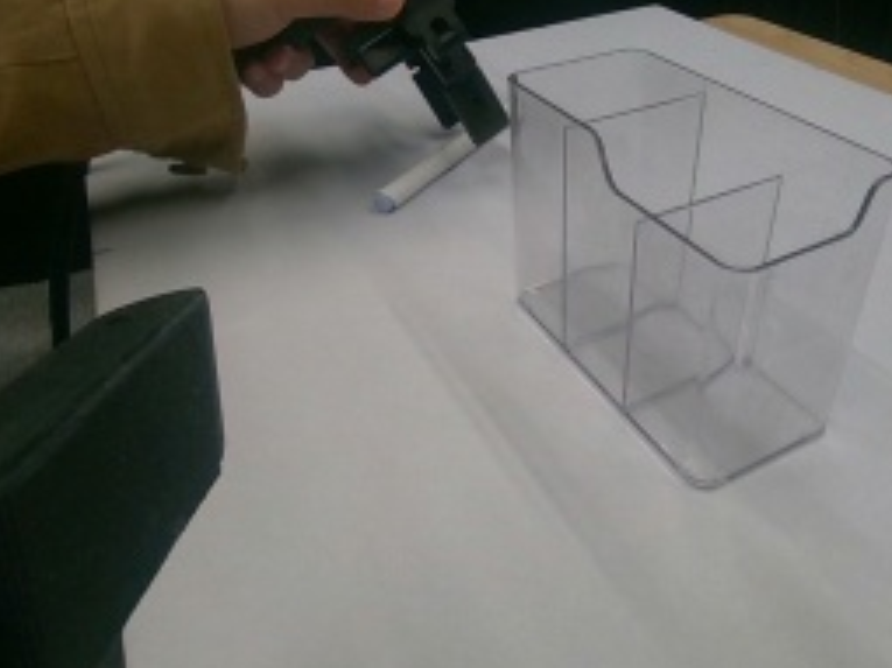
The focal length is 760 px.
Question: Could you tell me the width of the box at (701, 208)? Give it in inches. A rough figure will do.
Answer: around 5 in

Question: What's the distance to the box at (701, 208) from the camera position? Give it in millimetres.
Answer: around 246 mm

